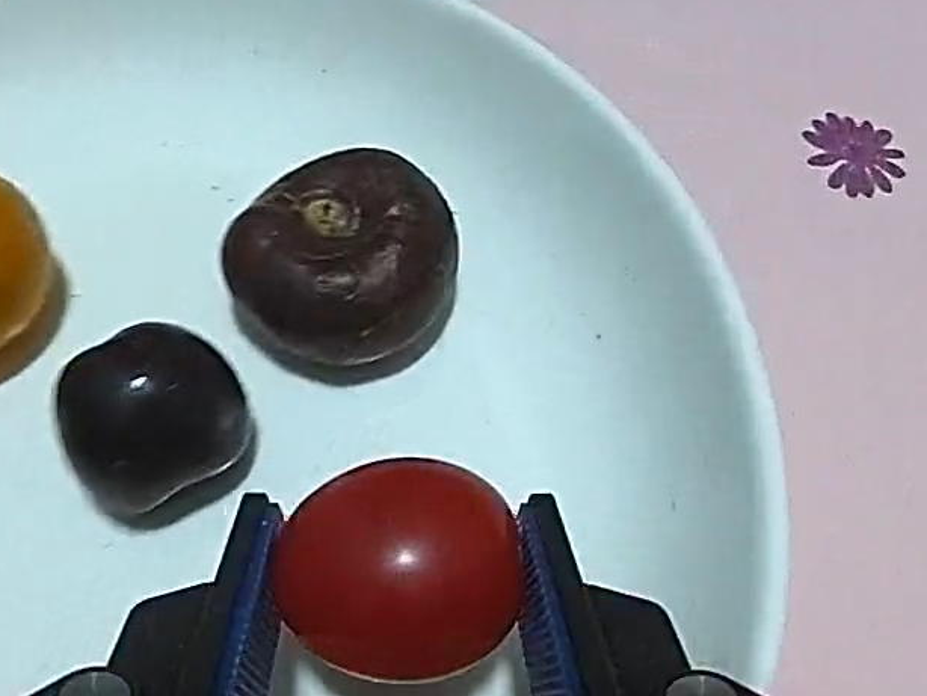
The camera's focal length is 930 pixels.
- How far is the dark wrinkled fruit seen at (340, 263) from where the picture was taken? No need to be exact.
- 6 inches
